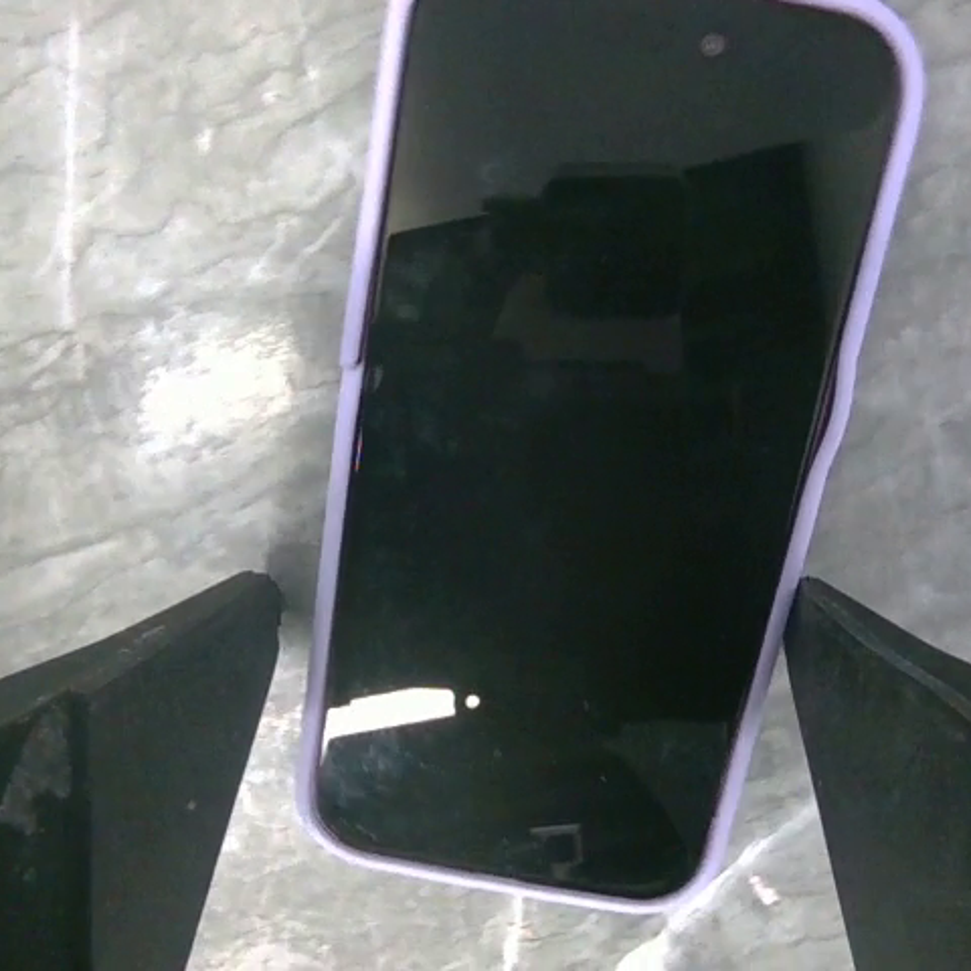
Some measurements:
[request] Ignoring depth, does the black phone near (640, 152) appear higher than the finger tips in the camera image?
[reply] Yes
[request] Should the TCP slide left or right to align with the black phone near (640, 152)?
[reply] right
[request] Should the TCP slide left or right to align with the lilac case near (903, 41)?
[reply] right
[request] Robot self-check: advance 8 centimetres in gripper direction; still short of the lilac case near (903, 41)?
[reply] No
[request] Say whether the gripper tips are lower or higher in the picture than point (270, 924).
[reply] Higher
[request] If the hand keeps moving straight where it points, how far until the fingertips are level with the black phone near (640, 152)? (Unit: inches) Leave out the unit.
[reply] 1.4
